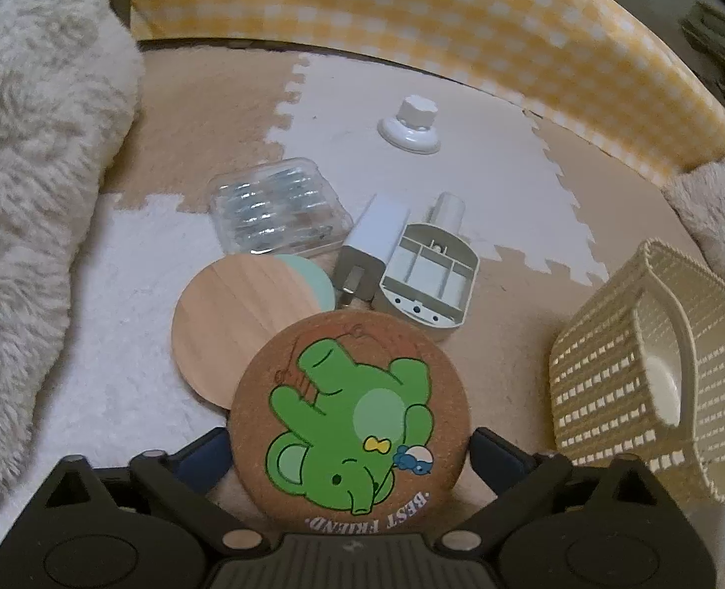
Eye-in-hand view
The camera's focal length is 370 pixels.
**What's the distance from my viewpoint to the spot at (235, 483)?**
13.9 cm.

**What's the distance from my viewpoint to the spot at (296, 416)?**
12.1 cm.

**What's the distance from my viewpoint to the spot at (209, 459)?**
11.0 cm.

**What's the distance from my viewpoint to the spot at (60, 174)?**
12.2 cm.

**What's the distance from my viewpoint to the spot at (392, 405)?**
12.5 cm.

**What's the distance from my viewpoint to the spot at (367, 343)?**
13.3 cm.

